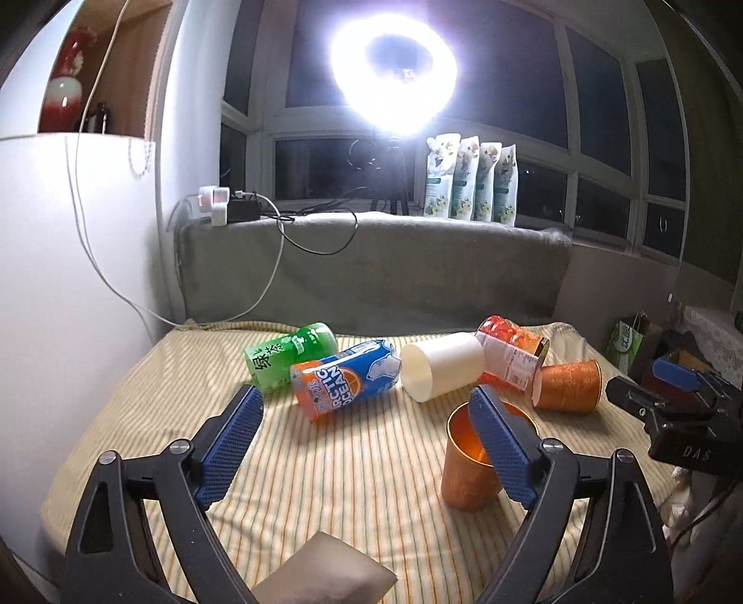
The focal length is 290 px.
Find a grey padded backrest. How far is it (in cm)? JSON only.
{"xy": [408, 273], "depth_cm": 52.0}
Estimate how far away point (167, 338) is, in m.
0.435
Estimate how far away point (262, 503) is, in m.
0.195
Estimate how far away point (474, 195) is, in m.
0.635
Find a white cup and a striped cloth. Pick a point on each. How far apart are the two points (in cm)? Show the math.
White cup: at (439, 365), depth: about 31.0 cm
Striped cloth: at (360, 476), depth: about 23.3 cm
Difference across the image: about 12.7 cm
Depth difference = 31.0 - 23.3 = 7.7 cm
Straight-line distance = sqrt(difference across the image^2 + depth difference^2) = sqrt(12.7^2 + 7.7^2) = 14.9 cm
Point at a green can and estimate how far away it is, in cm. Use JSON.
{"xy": [269, 361], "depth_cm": 32.6}
